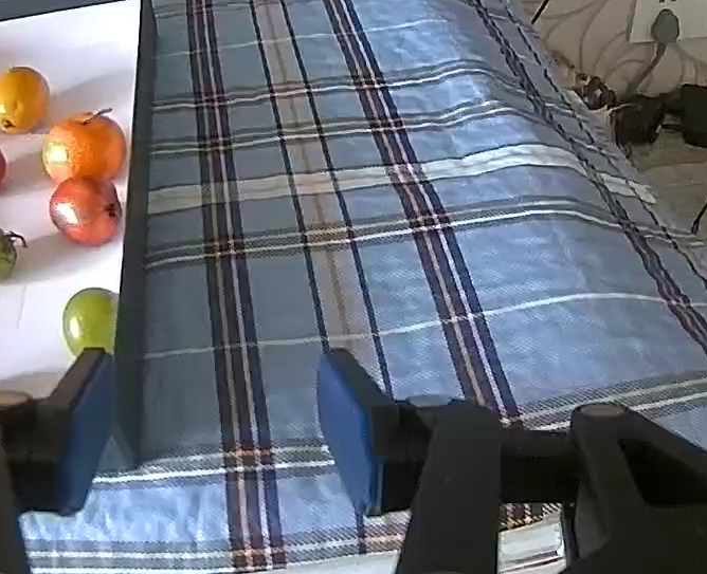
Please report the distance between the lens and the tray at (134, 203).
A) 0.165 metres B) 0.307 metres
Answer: B
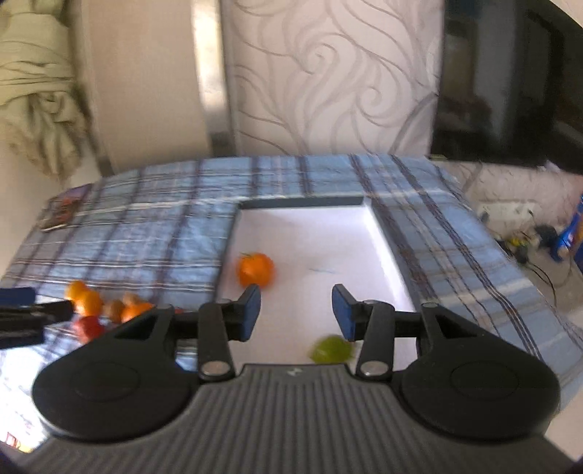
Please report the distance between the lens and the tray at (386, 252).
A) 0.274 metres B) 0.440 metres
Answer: A
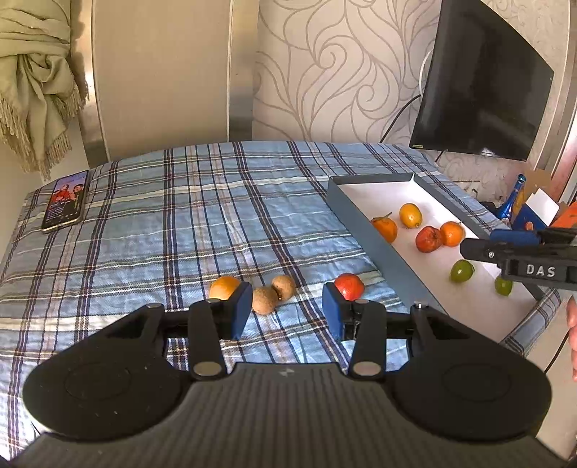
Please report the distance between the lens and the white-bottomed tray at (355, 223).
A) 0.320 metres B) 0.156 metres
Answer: A
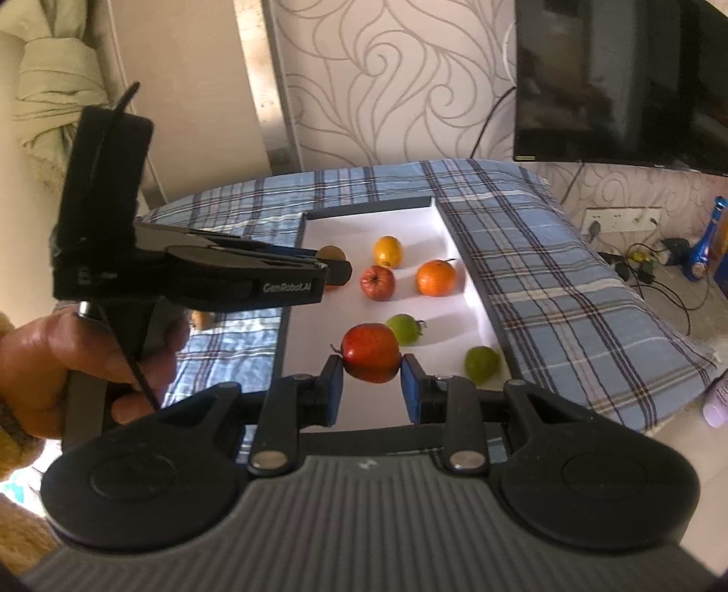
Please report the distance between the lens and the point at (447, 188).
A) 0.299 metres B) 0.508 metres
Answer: B
